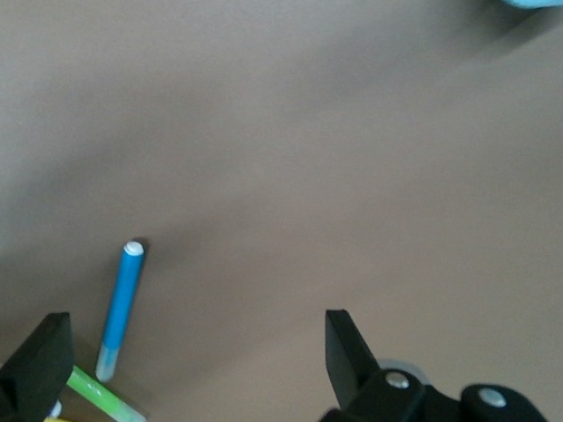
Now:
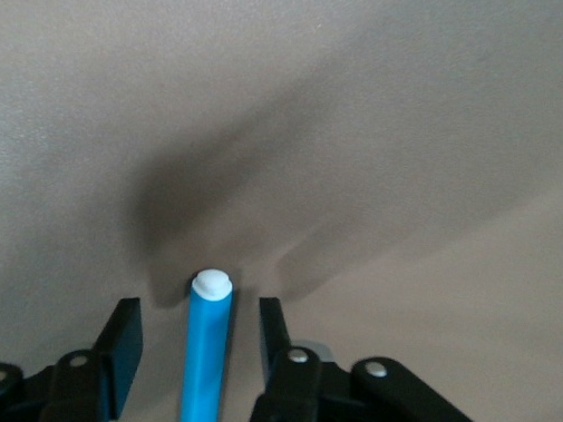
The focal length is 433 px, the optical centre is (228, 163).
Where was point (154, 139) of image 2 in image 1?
[118, 178]
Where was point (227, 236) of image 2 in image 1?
[146, 227]
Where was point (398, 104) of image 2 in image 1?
[230, 178]
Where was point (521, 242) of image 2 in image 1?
[286, 250]
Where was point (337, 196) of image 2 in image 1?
[199, 215]
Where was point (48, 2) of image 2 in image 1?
[80, 113]
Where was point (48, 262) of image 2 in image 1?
[57, 227]
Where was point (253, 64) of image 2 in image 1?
[167, 152]
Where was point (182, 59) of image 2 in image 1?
[135, 145]
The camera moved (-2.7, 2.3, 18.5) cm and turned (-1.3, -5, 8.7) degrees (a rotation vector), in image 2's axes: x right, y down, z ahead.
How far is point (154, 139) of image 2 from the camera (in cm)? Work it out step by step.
In image 1: (118, 178)
Lens distortion: small
Corrected for the turn = (118, 178) rotated by (1.3, 5, -8.7) degrees = (160, 181)
Disparity in y = 181 − 139 = 42 px
Pixels from centre = 181 − 163 = 18 px
Depth = (focal length × move down − pixels from centre × move ahead) ÷ disparity = (433 × 2.3 − 18 × 18.5) ÷ 42 = (995.9 − 333) ÷ 42 = 662.9 ÷ 42 = 15.8 cm
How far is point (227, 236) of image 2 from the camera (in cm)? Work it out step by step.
In image 1: (146, 227)
Lens distortion: small
Corrected for the turn = (146, 227) rotated by (1.3, 5, -8.7) degrees = (194, 225)
Disparity in x = 194 − 227 = -33 px
Pixels from centre = 194 − 228 = -34 px
Depth = (focal length × move right − pixels from centre × move ahead) ÷ disparity = (433 × (-2.7) − (-34) × 18.5) ÷ (-33) = (-1169.1 − (-629)) ÷ (-33) = -540.1 ÷ (-33) = 16.4 cm
